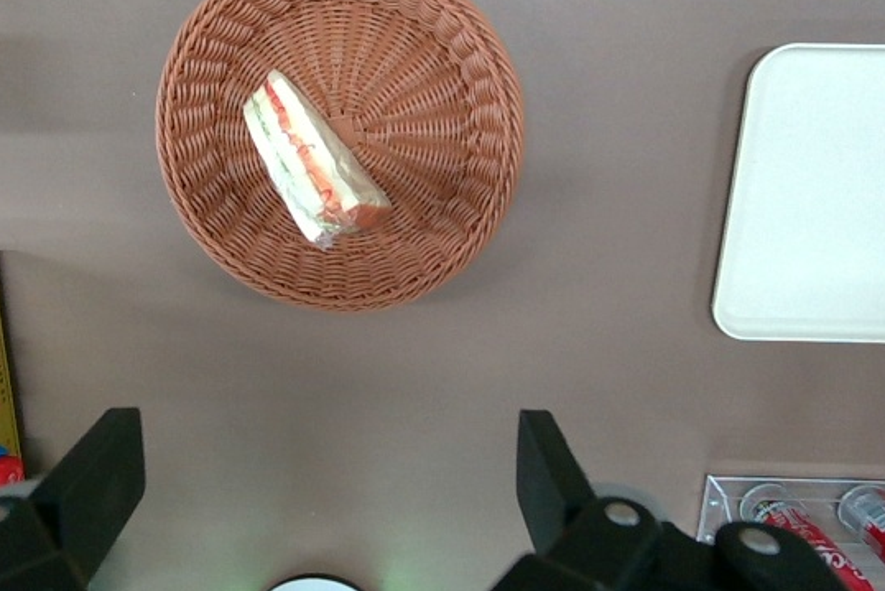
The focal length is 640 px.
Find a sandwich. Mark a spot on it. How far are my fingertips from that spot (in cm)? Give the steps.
Where the fingertips would meet: at (335, 419), depth ≈ 16.3 cm
Sandwich: at (315, 157), depth ≈ 46.3 cm
Ahead = object depth - fingertip depth = 46.3 - 16.3 = 30.0 cm
Right of the fingertips ≈ -3.7 cm
Down from the fingertips ≈ -9.4 cm
Straight-line distance = sqrt(ahead^2 + right^2 + down^2) = sqrt(30.0^2 + (-3.7)^2 + (-9.4)^2) = 31.7 cm
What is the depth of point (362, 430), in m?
0.635
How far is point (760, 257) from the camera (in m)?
0.572
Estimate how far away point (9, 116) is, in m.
0.566
